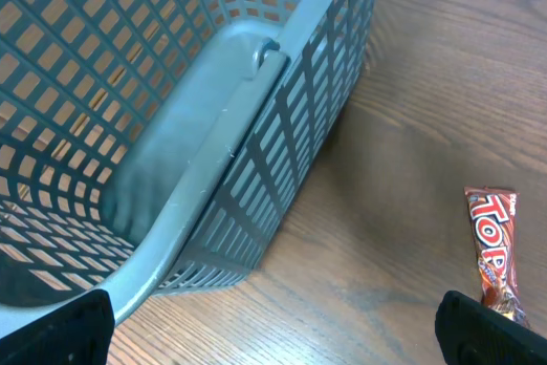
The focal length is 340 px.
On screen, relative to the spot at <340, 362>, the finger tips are higher.
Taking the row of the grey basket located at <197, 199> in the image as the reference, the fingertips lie below it.
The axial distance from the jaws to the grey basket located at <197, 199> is 0.054 m.
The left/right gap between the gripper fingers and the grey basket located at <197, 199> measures 0.030 m to the left.
